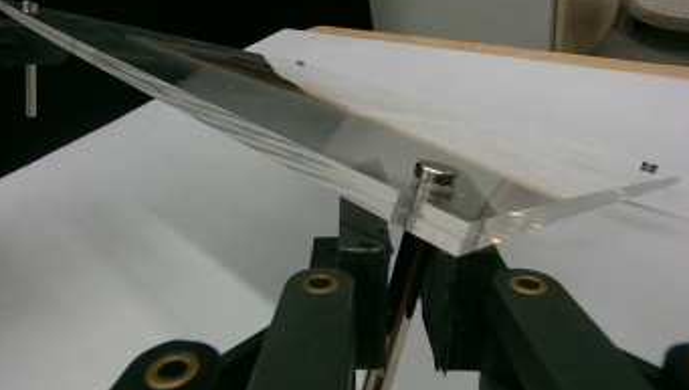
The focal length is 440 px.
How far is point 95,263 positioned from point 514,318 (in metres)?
0.340

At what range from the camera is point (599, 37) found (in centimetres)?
158.1

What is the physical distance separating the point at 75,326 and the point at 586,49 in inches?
67.90

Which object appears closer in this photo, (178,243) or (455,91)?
(178,243)

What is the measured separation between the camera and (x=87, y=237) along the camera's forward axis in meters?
0.356

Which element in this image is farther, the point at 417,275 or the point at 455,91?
the point at 455,91

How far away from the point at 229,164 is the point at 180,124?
0.410ft

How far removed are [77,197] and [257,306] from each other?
9.88 inches

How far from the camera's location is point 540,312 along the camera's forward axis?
0.062 meters

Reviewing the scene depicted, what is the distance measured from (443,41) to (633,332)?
1.304 feet

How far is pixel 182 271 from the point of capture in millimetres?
301

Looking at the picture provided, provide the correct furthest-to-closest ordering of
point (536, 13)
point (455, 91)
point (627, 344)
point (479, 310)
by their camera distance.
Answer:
point (536, 13)
point (455, 91)
point (627, 344)
point (479, 310)

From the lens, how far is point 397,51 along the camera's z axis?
19.83 inches

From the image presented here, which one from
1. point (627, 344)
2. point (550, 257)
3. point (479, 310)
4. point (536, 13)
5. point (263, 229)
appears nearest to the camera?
point (479, 310)

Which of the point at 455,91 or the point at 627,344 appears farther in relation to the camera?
the point at 455,91

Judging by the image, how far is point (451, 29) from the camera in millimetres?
1485

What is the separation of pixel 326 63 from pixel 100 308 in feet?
1.161

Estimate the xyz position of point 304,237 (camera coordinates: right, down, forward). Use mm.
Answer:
(-27, 29, 300)

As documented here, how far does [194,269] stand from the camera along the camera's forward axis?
30.0 cm

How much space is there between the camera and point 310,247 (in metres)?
0.290

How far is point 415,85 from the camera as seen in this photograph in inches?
16.86

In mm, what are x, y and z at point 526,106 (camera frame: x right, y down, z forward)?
(151, -74, 358)

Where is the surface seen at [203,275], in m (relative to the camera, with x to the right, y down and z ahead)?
(-0.093, 0.053, 0.294)
